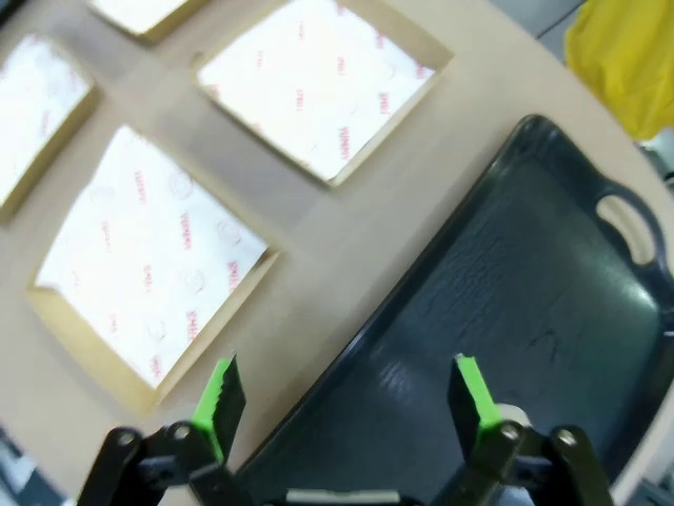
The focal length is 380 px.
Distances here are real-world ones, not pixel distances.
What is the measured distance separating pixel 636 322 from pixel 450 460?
0.218 m

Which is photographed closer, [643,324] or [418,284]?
[418,284]

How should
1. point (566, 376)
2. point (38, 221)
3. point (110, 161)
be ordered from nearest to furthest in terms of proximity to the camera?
point (110, 161)
point (38, 221)
point (566, 376)

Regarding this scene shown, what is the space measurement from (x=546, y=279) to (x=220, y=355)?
246 mm

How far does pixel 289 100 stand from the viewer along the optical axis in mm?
256

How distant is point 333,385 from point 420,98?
21.1 centimetres

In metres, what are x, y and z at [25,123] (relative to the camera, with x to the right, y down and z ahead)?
(-0.274, -0.121, 0.237)

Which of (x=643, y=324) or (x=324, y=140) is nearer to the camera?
(x=324, y=140)

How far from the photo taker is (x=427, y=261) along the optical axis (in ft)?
0.795

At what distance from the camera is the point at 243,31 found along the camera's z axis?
0.855 feet

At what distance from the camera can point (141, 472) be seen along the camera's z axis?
3.18 inches

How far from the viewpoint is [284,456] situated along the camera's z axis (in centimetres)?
23.6

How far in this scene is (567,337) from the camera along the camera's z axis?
265 mm

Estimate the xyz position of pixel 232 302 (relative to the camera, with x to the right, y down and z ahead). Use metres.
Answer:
(-0.070, 0.026, 0.243)

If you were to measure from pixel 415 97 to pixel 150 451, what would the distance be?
27.0 centimetres

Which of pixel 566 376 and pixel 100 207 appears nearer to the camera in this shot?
pixel 100 207

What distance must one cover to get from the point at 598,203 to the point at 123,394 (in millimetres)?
396

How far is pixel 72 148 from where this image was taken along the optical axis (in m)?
0.241

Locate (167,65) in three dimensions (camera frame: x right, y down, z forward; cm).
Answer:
(-13.5, -15.6, 25.4)

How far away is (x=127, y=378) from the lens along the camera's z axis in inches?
9.06

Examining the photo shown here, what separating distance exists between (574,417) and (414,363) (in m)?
0.162

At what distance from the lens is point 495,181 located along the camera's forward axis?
26.5 centimetres

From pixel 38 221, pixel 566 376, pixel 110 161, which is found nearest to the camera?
pixel 110 161
